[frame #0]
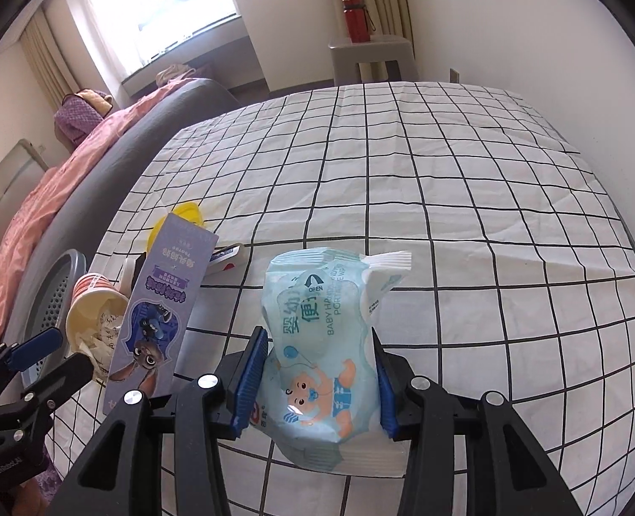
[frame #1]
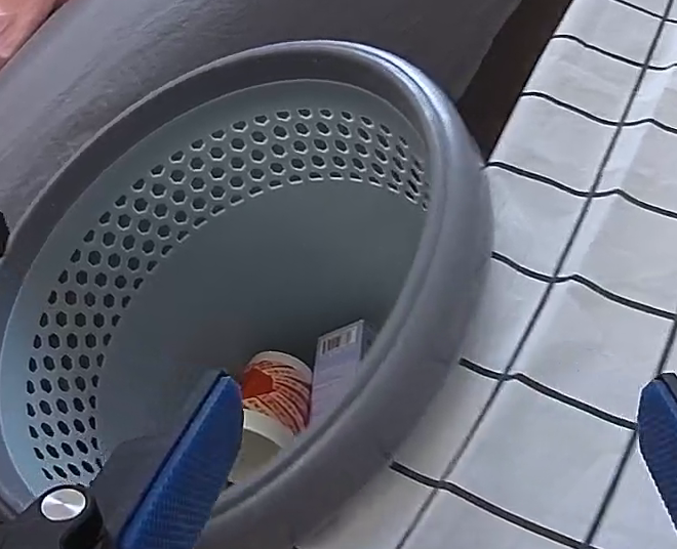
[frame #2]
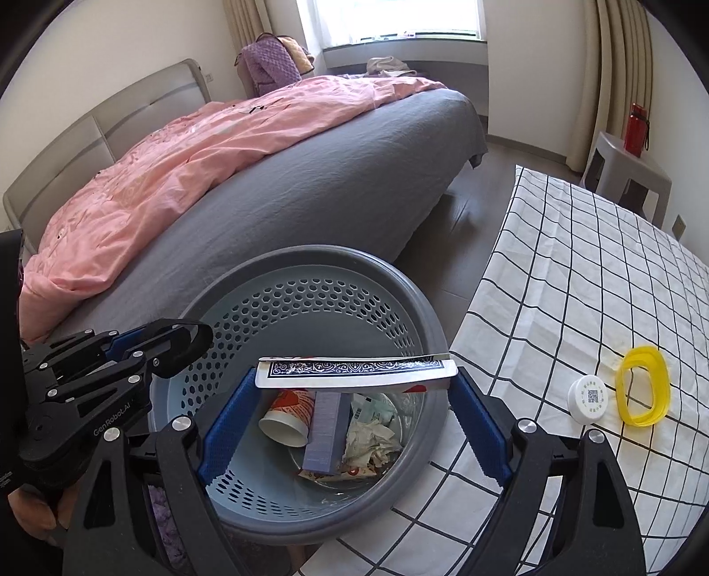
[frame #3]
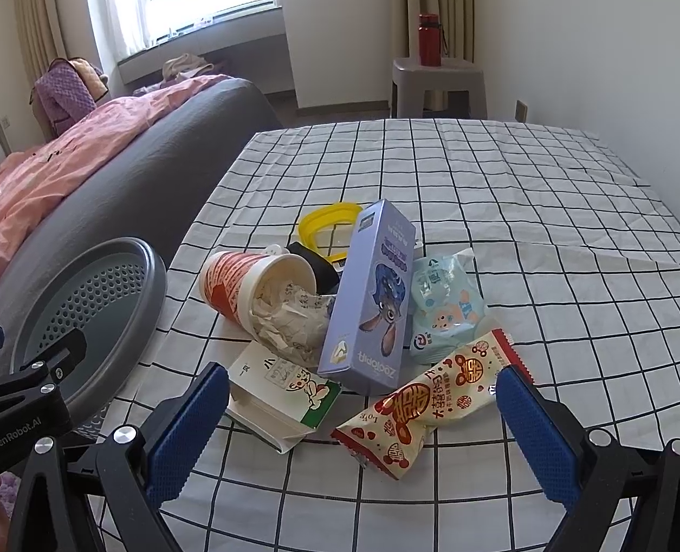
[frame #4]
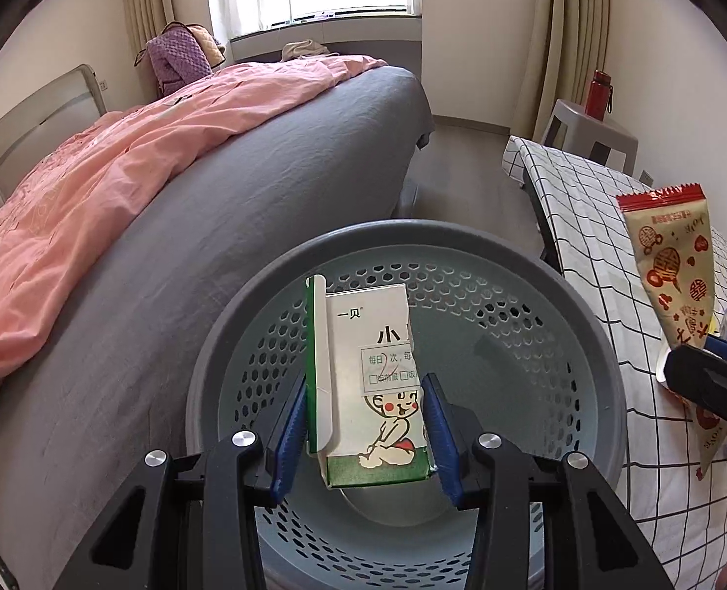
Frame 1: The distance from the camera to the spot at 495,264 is two hundred ten millimetres.
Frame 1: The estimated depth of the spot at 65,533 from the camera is seventy-three millimetres.
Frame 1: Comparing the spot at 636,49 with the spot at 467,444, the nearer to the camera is the spot at 467,444.
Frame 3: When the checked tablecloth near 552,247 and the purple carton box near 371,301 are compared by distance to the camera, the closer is the purple carton box.
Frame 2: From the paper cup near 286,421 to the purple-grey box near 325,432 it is fifty-six millimetres.
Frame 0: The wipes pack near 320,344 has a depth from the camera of ninety-four millimetres.
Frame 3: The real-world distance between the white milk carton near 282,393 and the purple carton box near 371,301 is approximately eighty-four millimetres.
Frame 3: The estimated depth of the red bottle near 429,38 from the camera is eight hundred forty-two millimetres.
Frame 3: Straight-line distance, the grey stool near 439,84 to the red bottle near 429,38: one hundred seventy-six millimetres.
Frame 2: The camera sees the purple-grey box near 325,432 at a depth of three hundred thirty-two millimetres.
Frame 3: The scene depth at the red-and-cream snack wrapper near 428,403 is one hundred ninety-three millimetres.
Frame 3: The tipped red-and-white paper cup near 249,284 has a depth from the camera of two hundred twenty-one millimetres.
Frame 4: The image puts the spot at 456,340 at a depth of two hundred eighty-six millimetres.
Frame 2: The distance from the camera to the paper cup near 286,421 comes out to three hundred twenty-one millimetres.
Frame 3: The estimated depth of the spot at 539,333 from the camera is two hundred thirty-three millimetres.
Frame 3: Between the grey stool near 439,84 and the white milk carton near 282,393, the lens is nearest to the white milk carton.
